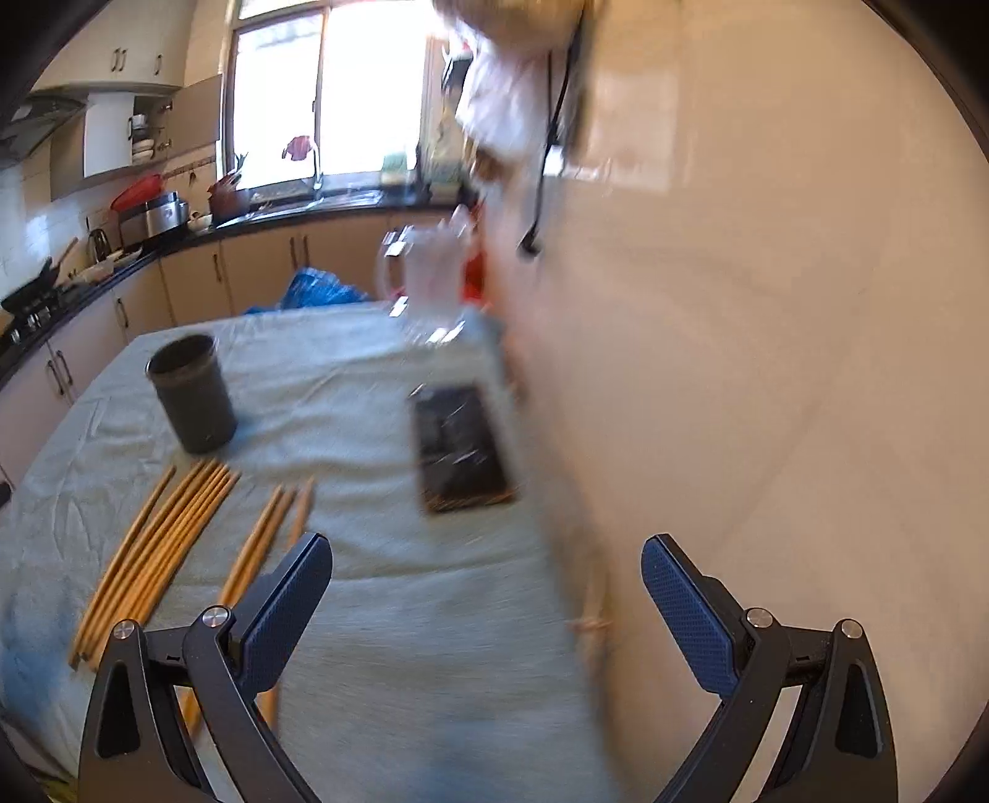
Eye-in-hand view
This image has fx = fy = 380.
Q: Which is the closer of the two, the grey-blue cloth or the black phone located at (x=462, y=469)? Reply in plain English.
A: The grey-blue cloth sits closer.
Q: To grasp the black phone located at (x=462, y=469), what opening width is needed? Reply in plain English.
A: Probably around 2.6 in.
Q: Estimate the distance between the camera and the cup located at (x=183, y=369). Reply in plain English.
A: Roughly 9.8 in from the viewpoint.
